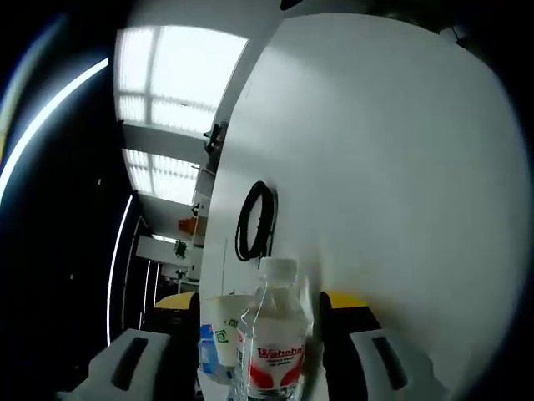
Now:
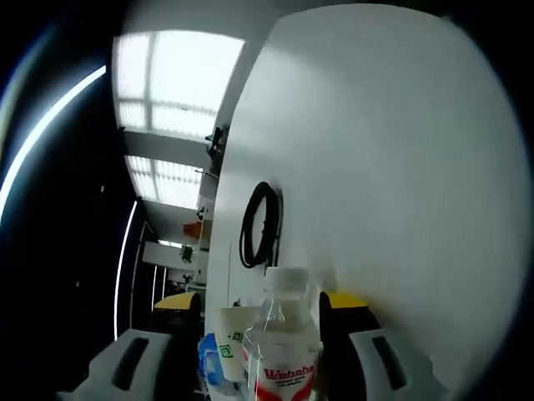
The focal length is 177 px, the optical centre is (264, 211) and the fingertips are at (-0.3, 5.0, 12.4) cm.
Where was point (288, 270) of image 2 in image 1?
[280, 260]
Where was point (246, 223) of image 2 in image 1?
[242, 219]
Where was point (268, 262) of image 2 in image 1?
[262, 255]
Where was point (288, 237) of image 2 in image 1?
[282, 234]
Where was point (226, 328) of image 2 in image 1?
[222, 314]
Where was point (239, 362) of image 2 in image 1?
[234, 345]
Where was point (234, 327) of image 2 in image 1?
[229, 314]
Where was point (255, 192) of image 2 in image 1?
[252, 191]
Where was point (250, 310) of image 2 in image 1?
[245, 298]
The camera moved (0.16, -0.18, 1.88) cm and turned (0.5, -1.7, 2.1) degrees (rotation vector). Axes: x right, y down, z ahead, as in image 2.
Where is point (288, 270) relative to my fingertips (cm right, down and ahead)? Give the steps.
In image 1: (280, 260)
Lens distortion: small
Corrected for the turn = (280, 260) rotated by (-0.5, 1.7, -2.1) degrees = (287, 261)
Disparity in y = 261 - 270 = -9 px, too small to triangulate
Depth ≈ 12.2 cm
Right of the camera ≈ 1.8 cm
Down from the camera ≈ 4.3 cm
Offset = (right, down, depth) - fingertips = (1.8, 4.3, 12.2) - (-0.3, 5.0, 12.4) = (2.1, -0.7, -0.2) cm
Between the fingers? maybe
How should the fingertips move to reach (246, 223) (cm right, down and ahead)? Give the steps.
In image 1: (242, 219)
Lens distortion: small
Corrected for the turn = (242, 219) rotated by (-0.5, 1.7, -2.1) degrees = (248, 221)
Disparity in x = 248 - 246 = 2 px, too small to triangulate
Depth ≈ 33.2 cm
Right of the camera = (x - centre x) × depth / focal length = (246 - 264) × 33.2 / 177 = -3.4 cm
Down from the camera = (y - centre y) × depth / focal length = (223 - 211) × 33.2 / 177 = 2.3 cm
Offset = (right, down, depth) - fingertips = (-3.4, 2.3, 33.2) - (-0.3, 5.0, 12.4) = (-3.1, -2.7, 20.8) cm
Between the fingers? no
